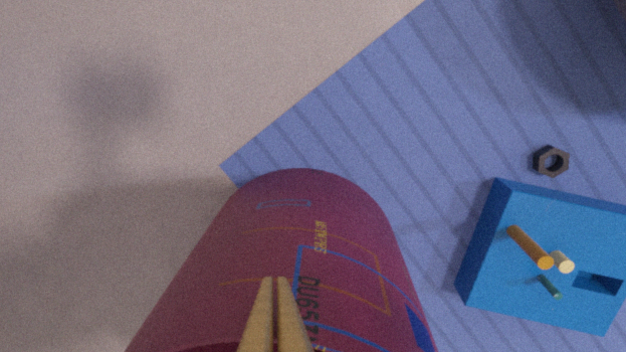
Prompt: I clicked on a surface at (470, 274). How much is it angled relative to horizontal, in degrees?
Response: Roughly 90 degrees

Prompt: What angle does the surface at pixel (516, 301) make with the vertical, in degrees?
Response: Roughly 90 degrees

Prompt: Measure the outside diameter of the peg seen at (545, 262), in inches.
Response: Roughly 0.3 in

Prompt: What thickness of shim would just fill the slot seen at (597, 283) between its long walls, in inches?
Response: Roughly 0.4 in

